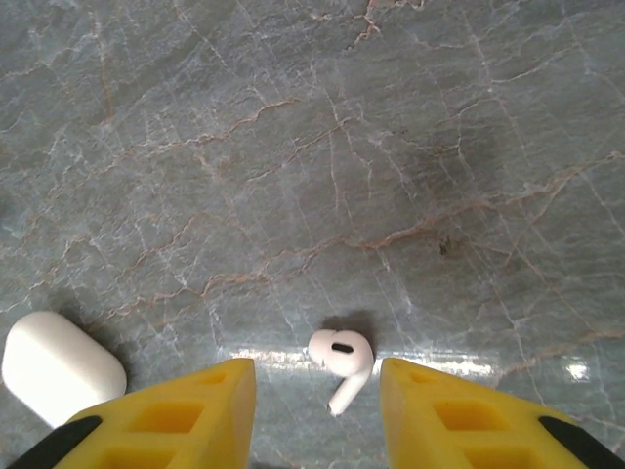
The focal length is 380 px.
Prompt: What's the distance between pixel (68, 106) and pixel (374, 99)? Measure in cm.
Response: 13.0 centimeters

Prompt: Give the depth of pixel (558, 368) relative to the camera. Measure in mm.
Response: 116 millimeters

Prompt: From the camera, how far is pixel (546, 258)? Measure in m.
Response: 0.112 meters

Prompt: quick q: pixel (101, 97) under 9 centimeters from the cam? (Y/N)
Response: N

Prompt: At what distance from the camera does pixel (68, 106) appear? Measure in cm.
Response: 16.0 centimeters

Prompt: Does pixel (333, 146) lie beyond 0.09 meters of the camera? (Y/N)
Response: Y

